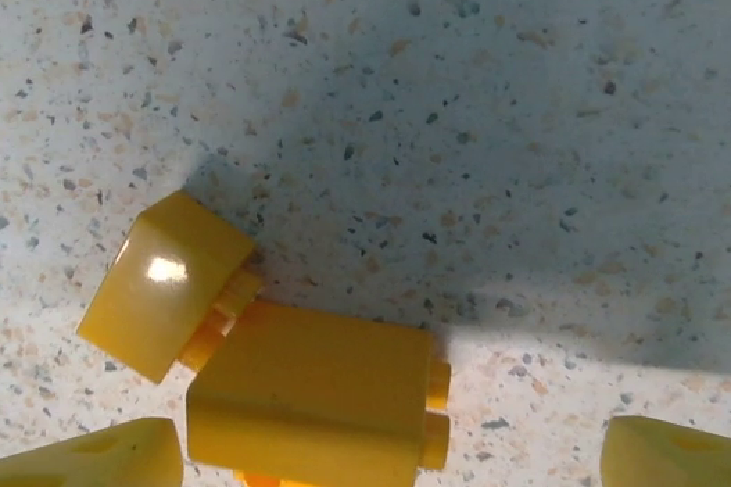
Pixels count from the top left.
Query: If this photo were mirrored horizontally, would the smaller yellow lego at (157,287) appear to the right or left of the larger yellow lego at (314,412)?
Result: right
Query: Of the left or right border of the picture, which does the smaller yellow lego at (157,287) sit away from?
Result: right
